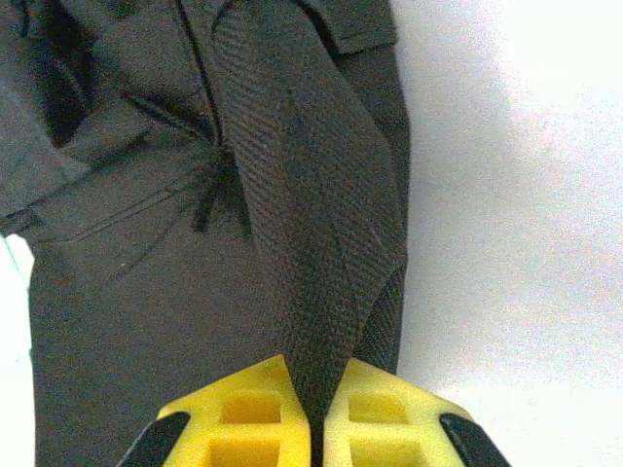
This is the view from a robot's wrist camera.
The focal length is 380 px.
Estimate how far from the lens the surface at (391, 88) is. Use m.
0.127 m
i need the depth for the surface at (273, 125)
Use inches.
2.8 in
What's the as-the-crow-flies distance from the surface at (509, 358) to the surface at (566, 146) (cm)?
7.1 cm
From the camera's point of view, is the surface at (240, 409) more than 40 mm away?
yes
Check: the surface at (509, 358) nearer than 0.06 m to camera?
no
